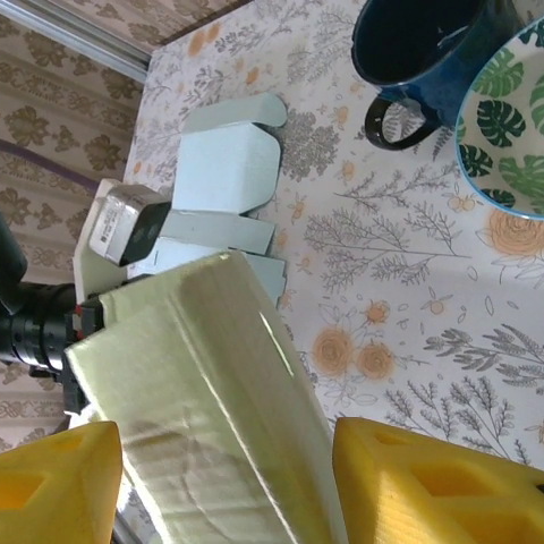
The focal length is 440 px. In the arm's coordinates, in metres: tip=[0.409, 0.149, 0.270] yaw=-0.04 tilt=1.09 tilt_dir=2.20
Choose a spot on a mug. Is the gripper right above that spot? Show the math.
Mug: at (417, 47)
Going straight down, the gripper lands at: (227, 440)
Offset right in the picture ≈ -0.022 m, after correcting for the viewing angle (in raw pixels, the point is right of the landing spot)
Offset up in the picture ≈ 0.264 m
Picture right, in the arm's axes = (cos(yaw), sin(yaw)) = (cos(-0.04), sin(-0.04)) = (0.999, -0.040)
Picture up, in the arm's axes = (-sin(yaw), cos(yaw)) = (0.040, 0.999)
Move = offset right · picture right + offset up · picture up = -0.022 · (0.999, -0.040) + 0.264 · (0.040, 0.999) = (-0.011, 0.265) m
Target = tip + move = (0.409, 0.149) + (-0.011, 0.265) = (0.398, 0.414) m
Distance to move = √((-0.011)² + 0.265²) = 0.265 m
Lined up (within 0.02 m)? 0.265 ≥ 0.02, so no
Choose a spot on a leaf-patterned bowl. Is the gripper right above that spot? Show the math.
Leaf-patterned bowl: at (525, 126)
Going straight down, the gripper lands at: (227, 440)
Offset right in the picture ≈ 0.024 m
Offset up in the picture ≈ 0.178 m
Picture right, in the arm's axes = (cos(yaw), sin(yaw)) = (cos(-0.04), sin(-0.04)) = (0.999, -0.040)
Picture up, in the arm's axes = (-sin(yaw), cos(yaw)) = (0.040, 0.999)
Move = offset right · picture right + offset up · picture up = 0.024 · (0.999, -0.040) + 0.178 · (0.040, 0.999) = (0.031, 0.177) m
Target = tip + move = (0.409, 0.149) + (0.031, 0.177) = (0.440, 0.326) m
Distance to move = √(0.031² + 0.177²) = 0.180 m
Lined up (within 0.02 m)? 0.180 ≥ 0.02, so no
